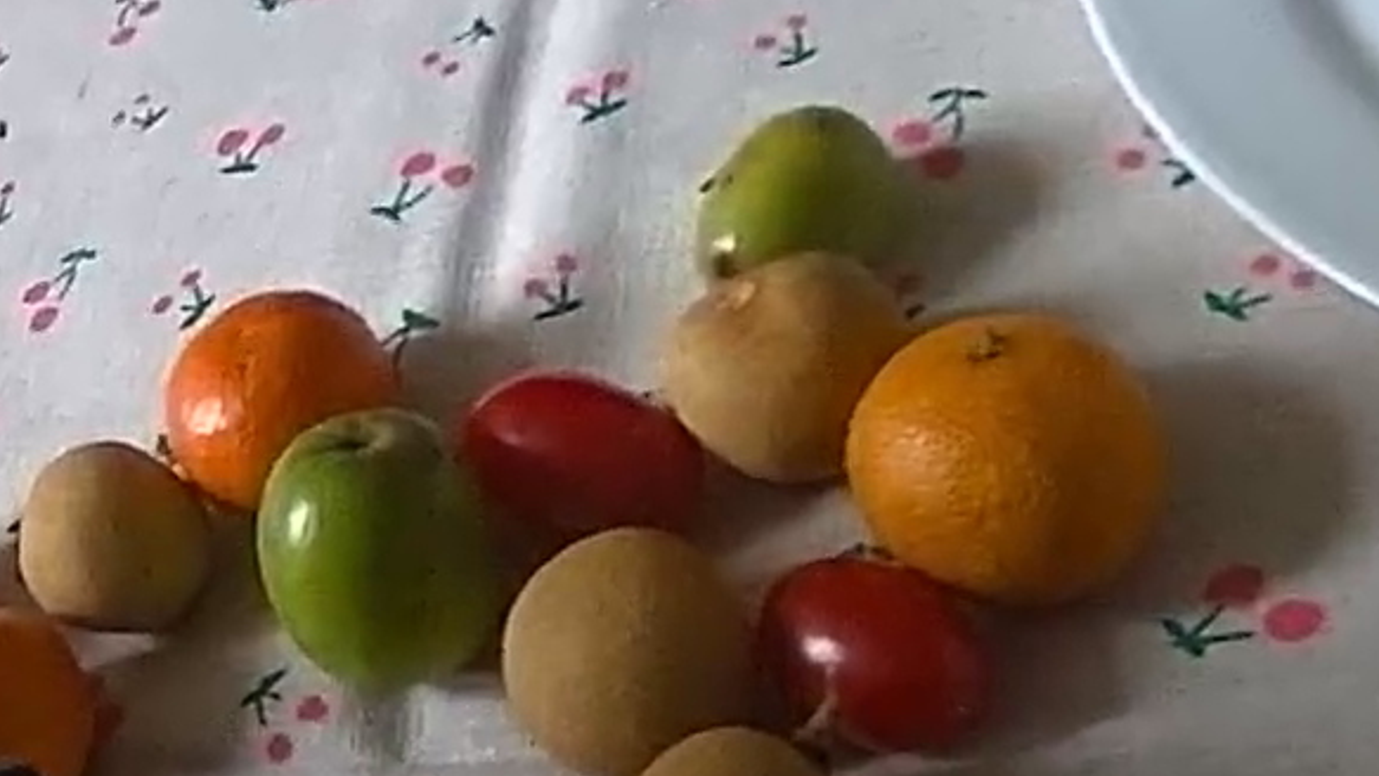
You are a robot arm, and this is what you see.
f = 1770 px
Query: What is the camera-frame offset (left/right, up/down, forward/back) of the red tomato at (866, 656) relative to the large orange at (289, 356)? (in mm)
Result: right 71, down 34, back 41
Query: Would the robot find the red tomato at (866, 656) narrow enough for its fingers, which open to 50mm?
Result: Yes
